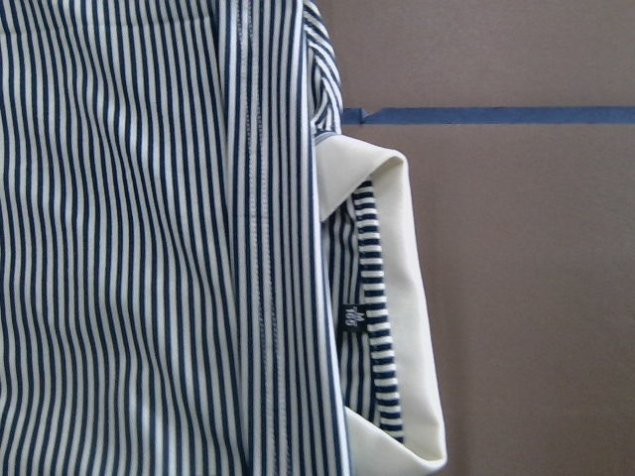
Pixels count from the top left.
the small size label span across	0.5 inches
